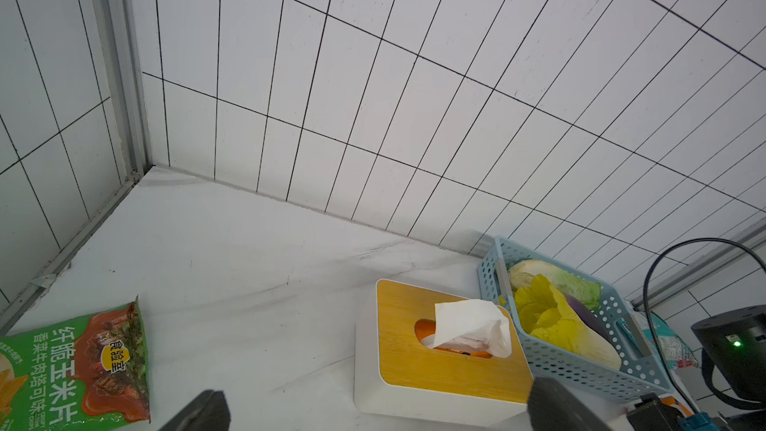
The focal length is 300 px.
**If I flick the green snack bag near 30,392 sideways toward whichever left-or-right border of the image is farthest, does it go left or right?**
right

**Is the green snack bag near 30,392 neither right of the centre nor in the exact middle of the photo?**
yes

